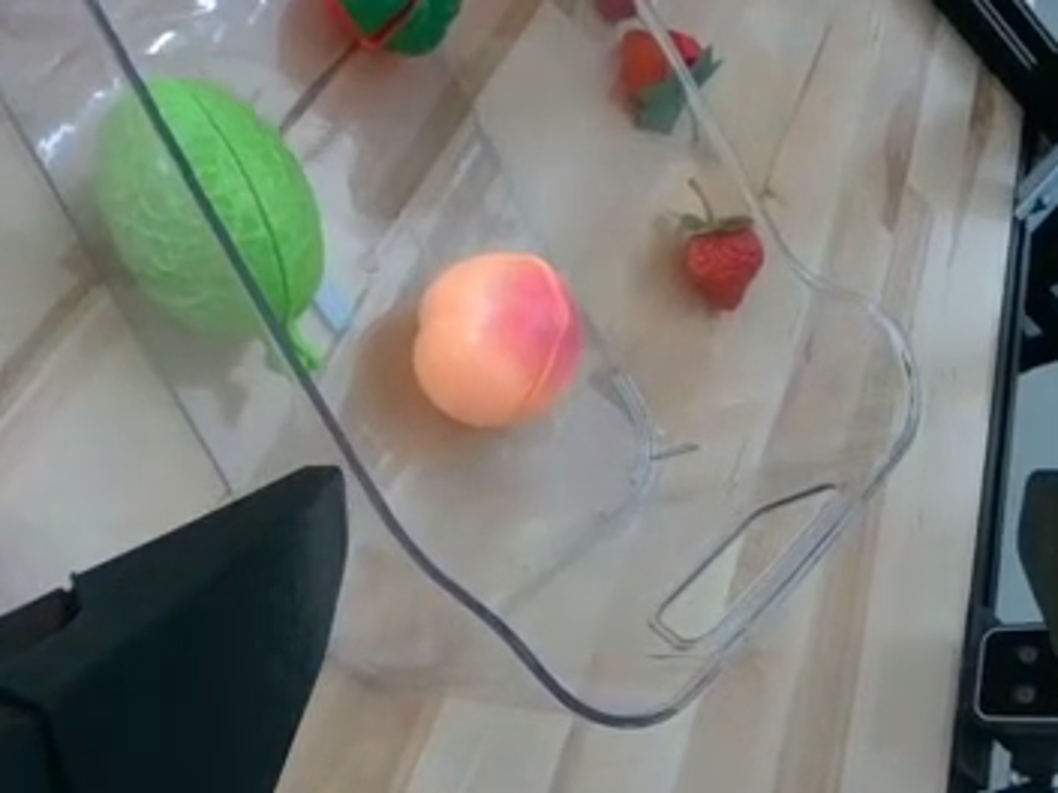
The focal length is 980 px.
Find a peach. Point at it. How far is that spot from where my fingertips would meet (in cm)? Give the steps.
Where the fingertips would meet: at (690, 513), depth ≈ 11.0 cm
Peach: at (497, 340), depth ≈ 28.5 cm
Forward = object depth − fingertip depth = 28.5 − 11.0 = 17.5 cm
Right of the fingertips ≈ -4.0 cm
Down from the fingertips ≈ -2.0 cm
Distance = √(forward² + right² + down²) = √(17.5² + (-4.0)² + (-2.0)²) = 18.1 cm
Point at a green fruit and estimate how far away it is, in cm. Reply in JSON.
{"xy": [166, 229], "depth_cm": 23.4}
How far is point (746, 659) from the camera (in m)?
0.364
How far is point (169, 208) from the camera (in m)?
0.233
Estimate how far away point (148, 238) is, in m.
0.236
